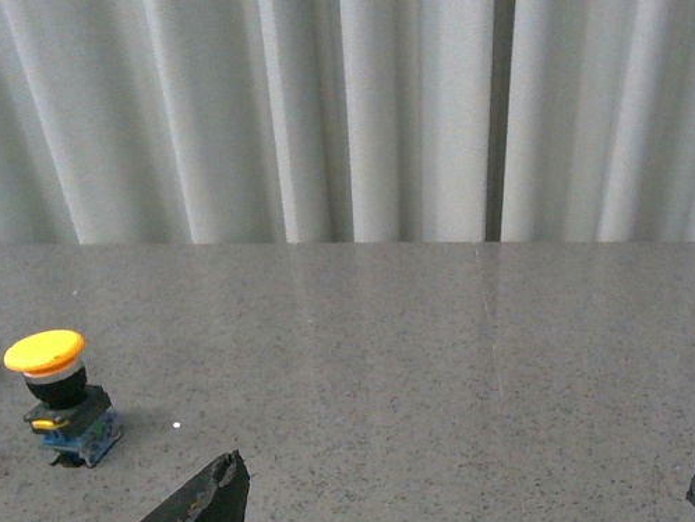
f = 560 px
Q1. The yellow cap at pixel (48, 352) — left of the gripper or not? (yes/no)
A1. yes

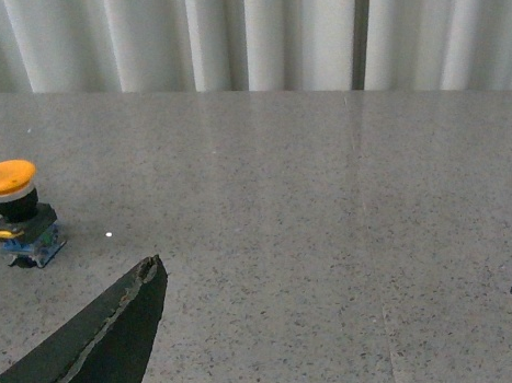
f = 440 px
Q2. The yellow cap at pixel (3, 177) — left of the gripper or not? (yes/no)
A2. yes

